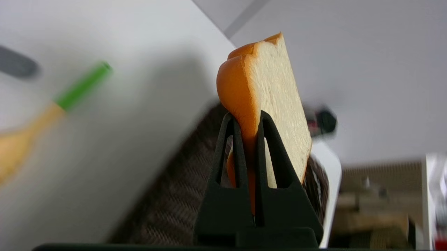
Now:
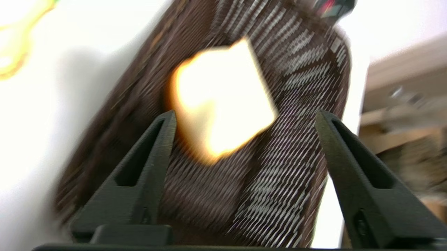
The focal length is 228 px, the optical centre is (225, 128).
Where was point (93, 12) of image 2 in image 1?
[109, 122]
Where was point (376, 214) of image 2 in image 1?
on the gripper
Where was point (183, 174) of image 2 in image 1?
out of view
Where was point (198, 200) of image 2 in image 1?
out of view
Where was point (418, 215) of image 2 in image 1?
on the gripper
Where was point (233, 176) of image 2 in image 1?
out of view
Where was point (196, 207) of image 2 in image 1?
out of view
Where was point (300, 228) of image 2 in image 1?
out of view
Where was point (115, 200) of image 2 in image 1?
on the gripper
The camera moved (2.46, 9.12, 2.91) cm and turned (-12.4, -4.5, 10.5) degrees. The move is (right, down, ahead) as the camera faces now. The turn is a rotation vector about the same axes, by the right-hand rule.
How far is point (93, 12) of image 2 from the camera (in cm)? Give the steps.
Same point in image 1: (109, 122)
Lens distortion: small
Corrected for the turn = (109, 122) rotated by (12.4, 4.5, -10.5) degrees = (125, 93)
Parallax in y = 93 - 12 = 81 px
Pixels from centre = 93 - 128 = -35 px
Depth = (focal length * move down - pixels from centre * move ahead) / parallax = (228 * 9.12 - (-35) * 2.91) / 81 = (2079.36 - (-101.85)) / 81 = 2181.21 / 81 = 26.9 cm
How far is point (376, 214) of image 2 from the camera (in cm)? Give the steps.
Same point in image 1: it moves with the camera, so can't triangulate
Estimated depth ≈ 7.3 cm
